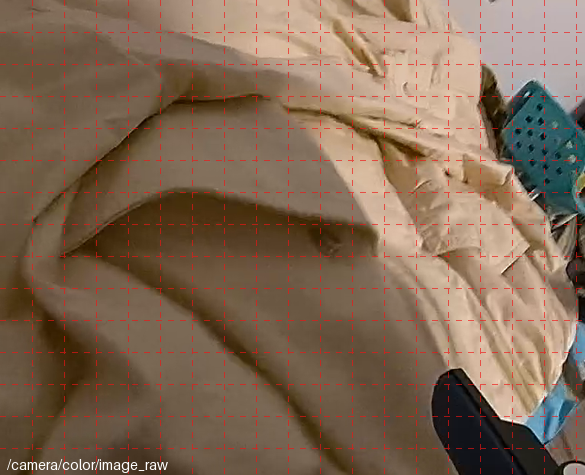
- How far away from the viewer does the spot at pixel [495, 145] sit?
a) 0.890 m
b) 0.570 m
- b
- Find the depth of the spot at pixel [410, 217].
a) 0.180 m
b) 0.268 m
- b
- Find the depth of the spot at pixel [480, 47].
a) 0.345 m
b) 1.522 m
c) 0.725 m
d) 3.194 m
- c
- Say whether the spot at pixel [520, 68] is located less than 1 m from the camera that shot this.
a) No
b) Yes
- b
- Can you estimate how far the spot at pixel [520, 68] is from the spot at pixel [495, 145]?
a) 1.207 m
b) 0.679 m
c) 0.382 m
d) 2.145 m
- c
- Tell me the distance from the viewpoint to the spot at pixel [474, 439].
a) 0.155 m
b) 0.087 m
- b
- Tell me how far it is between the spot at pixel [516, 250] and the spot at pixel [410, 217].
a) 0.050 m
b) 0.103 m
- b
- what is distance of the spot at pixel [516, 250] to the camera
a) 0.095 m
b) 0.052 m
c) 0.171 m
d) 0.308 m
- d
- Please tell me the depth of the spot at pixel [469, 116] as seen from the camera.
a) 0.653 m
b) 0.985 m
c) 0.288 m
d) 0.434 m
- d
